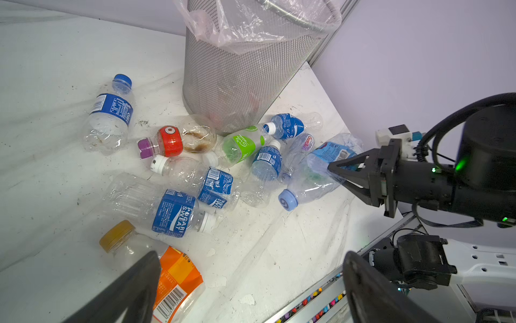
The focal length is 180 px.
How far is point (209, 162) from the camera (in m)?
0.357
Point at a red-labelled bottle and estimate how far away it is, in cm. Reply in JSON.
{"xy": [167, 141], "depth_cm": 33.1}
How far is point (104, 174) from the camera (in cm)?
31.1
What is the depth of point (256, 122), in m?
0.465
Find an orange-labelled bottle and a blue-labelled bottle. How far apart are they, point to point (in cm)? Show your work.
Orange-labelled bottle: at (179, 279), depth ~ 26.5 cm
Blue-labelled bottle: at (172, 213), depth ~ 27.1 cm
Difference across the image ~ 9.0 cm
Depth difference = 27.1 - 26.5 = 0.6 cm
Distance = sqrt(difference across the image**2 + depth difference**2) = sqrt(9.0**2 + 0.6**2) = 9.0 cm
